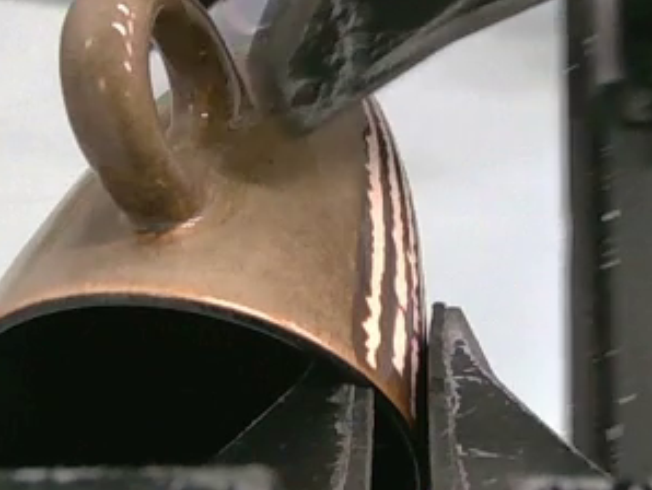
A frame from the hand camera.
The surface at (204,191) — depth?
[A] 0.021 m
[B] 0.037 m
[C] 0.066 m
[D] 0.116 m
[D]
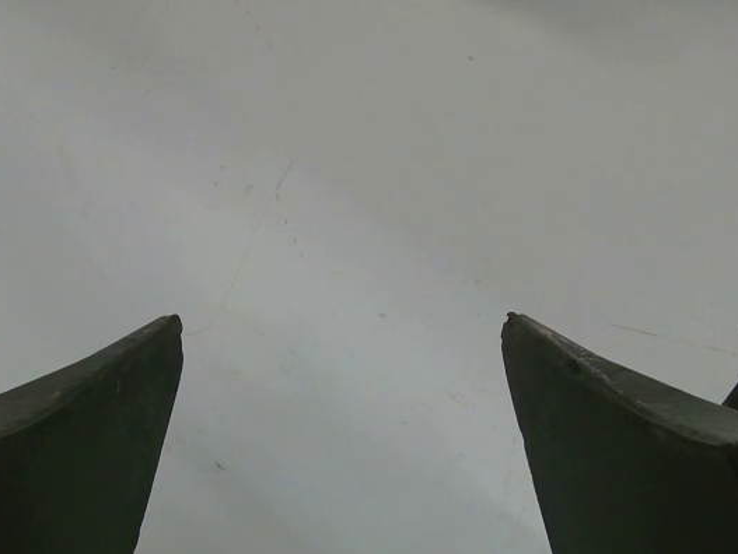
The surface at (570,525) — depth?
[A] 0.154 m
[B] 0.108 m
[B]
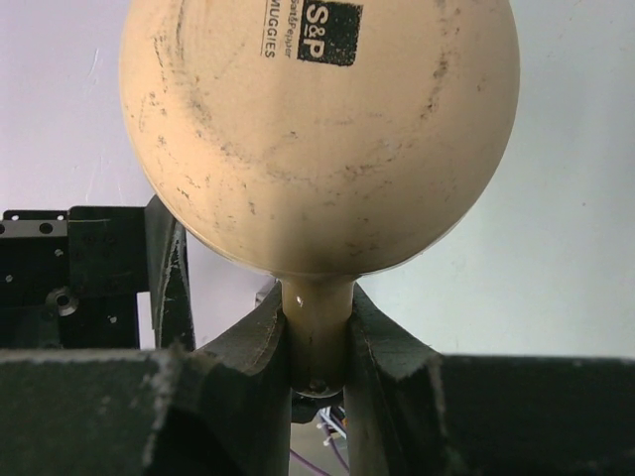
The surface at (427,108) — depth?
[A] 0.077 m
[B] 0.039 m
[A]
